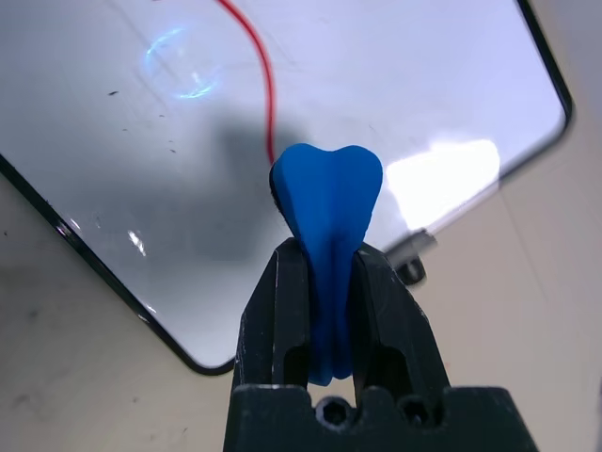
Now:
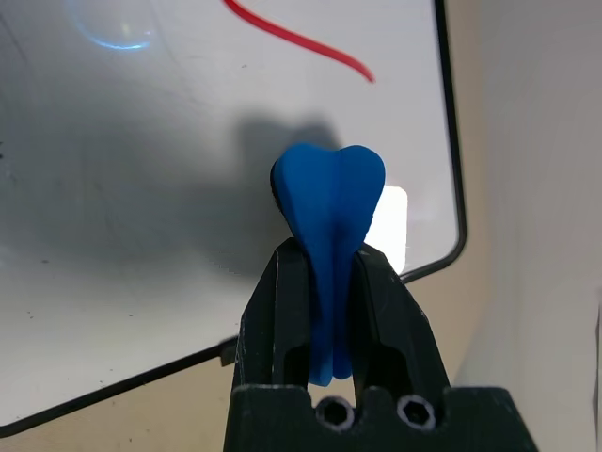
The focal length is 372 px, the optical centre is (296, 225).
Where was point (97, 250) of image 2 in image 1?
[241, 207]
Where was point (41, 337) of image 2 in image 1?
[220, 287]
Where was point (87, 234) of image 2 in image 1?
[230, 196]
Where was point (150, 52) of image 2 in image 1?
[237, 38]
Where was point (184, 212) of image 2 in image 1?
hidden
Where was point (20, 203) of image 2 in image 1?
[181, 185]
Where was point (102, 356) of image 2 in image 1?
hidden
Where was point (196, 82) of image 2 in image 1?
[276, 48]
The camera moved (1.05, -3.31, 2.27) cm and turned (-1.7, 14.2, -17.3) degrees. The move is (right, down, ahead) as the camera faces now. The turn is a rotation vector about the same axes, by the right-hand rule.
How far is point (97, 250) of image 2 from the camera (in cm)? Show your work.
In image 1: (241, 207)
Lens distortion: small
Corrected for the turn = (241, 207) rotated by (1.7, -14.2, 17.3) degrees = (153, 163)
Shift in y = 163 - 250 = -87 px
Pixels from centre = 163 - 225 = -62 px
Depth = (focal length * move down - pixels from centre * move ahead) / shift = (372 * (-3.31) - (-62) * 2.27) / (-87) = (-1231.32 - (-140.74)) / (-87) = -1090.58 / (-87) = 12.5 cm
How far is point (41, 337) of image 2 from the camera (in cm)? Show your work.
In image 1: (220, 287)
Lens distortion: small
Corrected for the turn = (220, 287) rotated by (1.7, -14.2, 17.3) degrees = (103, 239)
Shift in y = 239 - 337 = -98 px
Pixels from centre = 239 - 225 = 14 px
Depth = (focal length * move down - pixels from centre * move ahead) / shift = (372 * (-3.31) - 14 * 2.27) / (-98) = (-1231.32 - 31.78) / (-98) = -1263.1 / (-98) = 12.9 cm
